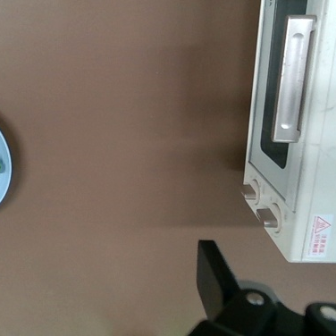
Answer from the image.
Input: How long is the chunky silver bar handle at pixel (290, 78) in reality? I need it in centimetres. Round it. Number only.
Output: 13
Input: Grasp planning: width of the chunky silver bar handle at pixel (290, 78)? I need it in centimetres. Round it. Number only.
Output: 3
Input: Let me know the depth of the chunky silver bar handle at pixel (290, 78). I need it in centimetres. Round it. Number only.
Output: 35
